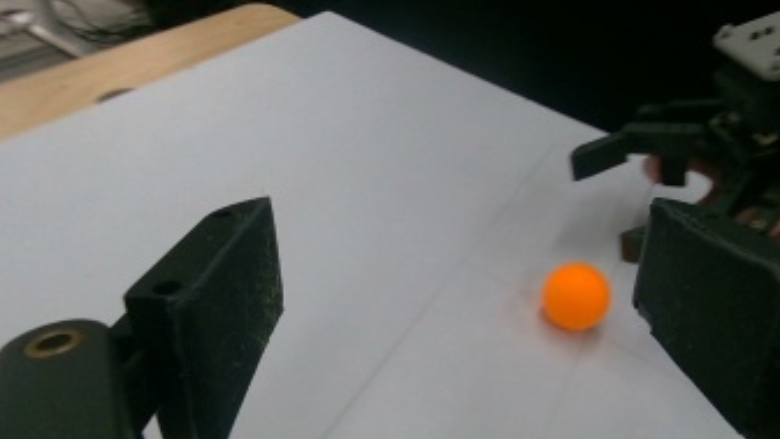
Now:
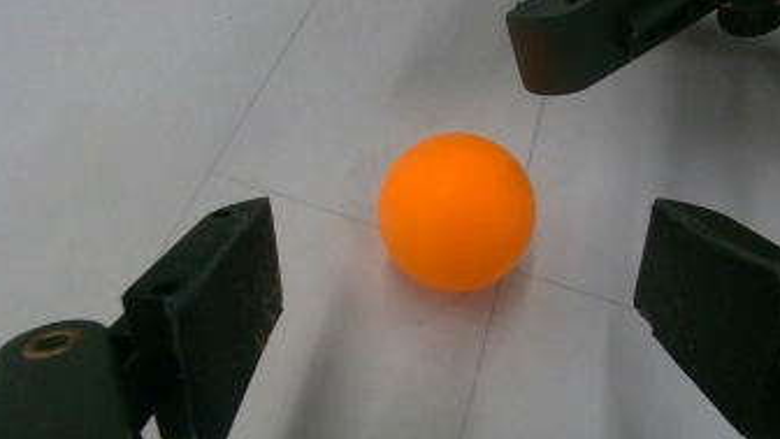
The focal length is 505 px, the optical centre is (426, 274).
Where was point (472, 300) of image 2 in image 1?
[574, 339]
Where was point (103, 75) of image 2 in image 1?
[420, 212]
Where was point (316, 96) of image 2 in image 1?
[510, 240]
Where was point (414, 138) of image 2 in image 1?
[553, 268]
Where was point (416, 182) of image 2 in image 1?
[565, 277]
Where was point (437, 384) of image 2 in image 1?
[555, 366]
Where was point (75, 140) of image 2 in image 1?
[409, 235]
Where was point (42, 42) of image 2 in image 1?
[396, 193]
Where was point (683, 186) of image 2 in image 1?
hidden
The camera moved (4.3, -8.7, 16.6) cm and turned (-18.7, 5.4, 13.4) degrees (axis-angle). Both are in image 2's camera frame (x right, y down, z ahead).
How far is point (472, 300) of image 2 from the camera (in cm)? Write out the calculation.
Match in image 1: (574, 339)
Lens distortion: small
Without the rotation = (574, 339) rotated by (18.7, -5.4, -13.4) degrees = (518, 143)
Parallax in y = 143 - 300 = -157 px
Pixels from centre = 143 - 274 = -131 px
Depth = (focal length · move down - pixels from centre · move ahead) / parallax = (505 · (-8.7) - (-131) · 16.6) / (-157) = (-4393.5 - (-2174.6)) / (-157) = -2218.9 / (-157) = 14.1 cm
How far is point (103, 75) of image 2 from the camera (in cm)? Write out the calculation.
Match in image 1: (420, 212)
Lens distortion: small
Without the rotation = (420, 212) rotated by (18.7, -5.4, -13.4) degrees = (333, 41)
Parallax in x = 333 - 103 = 230 px
Pixels from centre = 333 - 426 = -93 px
Depth = (focal length · move right - pixels from centre · move ahead) / parallax = (505 · 4.3 - (-93) · 16.6) / 230 = (2171.5 - (-1543.8)) / 230 = 3715.3 / 230 = 16.2 cm
